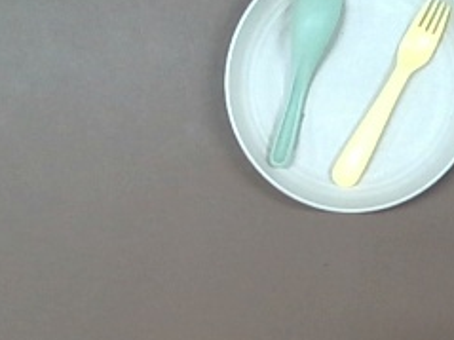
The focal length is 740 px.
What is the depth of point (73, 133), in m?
0.606
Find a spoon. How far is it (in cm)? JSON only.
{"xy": [316, 14], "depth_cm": 56.5}
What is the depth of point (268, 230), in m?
0.613
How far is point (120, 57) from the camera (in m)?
0.593
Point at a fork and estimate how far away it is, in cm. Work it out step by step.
Position in the image: (426, 29)
Edges: (342, 186), (442, 1)
Apparent span = sqrt((442 - 342)**2 + (186 - 1)**2) = 210 px
True span ~ 16.2 cm
Depth = focal length * true span / apparent span = 740 * 16.2 / 210 = 57.1 cm
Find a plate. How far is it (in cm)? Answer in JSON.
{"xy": [426, 137], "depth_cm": 59.0}
